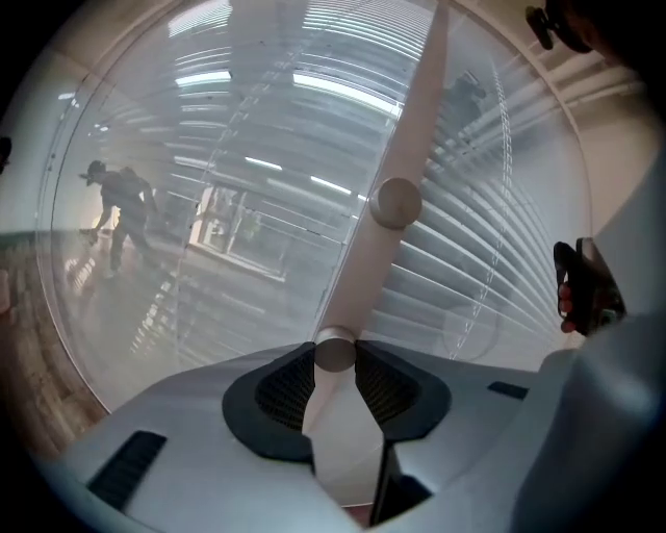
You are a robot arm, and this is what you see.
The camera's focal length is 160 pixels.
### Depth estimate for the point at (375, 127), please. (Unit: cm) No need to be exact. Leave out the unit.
11

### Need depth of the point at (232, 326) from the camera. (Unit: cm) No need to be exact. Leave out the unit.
13

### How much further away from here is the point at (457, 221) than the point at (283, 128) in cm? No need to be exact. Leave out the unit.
2

